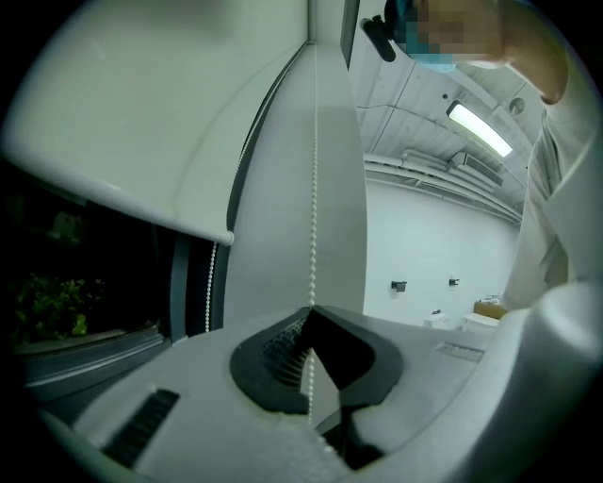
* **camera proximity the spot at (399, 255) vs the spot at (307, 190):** spot at (307, 190)
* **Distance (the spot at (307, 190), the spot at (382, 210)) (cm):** 192
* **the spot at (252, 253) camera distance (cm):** 22
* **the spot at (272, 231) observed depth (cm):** 23
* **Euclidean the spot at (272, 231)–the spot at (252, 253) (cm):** 5
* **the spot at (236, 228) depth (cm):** 23
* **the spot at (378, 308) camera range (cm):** 160
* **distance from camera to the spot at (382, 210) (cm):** 179
